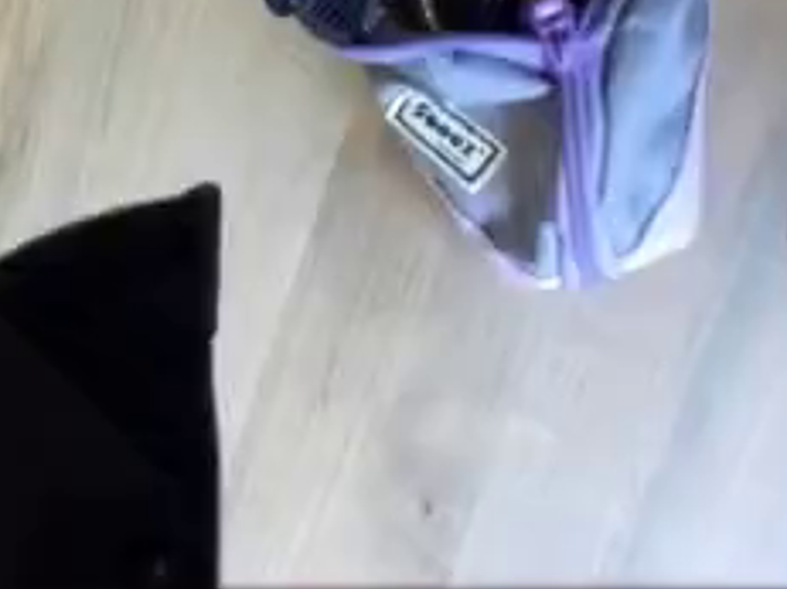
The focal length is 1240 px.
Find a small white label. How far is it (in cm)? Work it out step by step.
Position in the image: (458, 148)
Edge pixels: (394, 89), (488, 172)
Size in the image = √((488 − 394)² + (172 − 89)²) = 125 px
True size ≈ 3.9 cm
Depth = focal length × true size / size in the image = 1240 × 3.9 / 125 = 38.7 cm
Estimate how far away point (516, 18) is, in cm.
36.0
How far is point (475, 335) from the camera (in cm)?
45.1
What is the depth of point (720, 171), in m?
0.425
